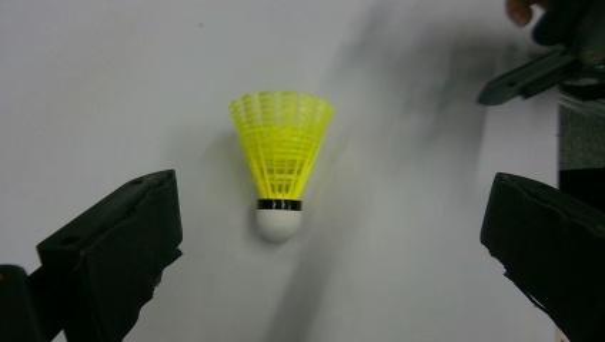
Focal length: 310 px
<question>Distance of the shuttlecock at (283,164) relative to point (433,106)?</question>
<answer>5.6 in</answer>
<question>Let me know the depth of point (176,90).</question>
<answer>9.0 in</answer>
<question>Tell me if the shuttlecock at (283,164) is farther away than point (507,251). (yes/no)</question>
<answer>yes</answer>
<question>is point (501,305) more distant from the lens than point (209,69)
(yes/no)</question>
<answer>no</answer>
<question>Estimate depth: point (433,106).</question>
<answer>9.6 in</answer>
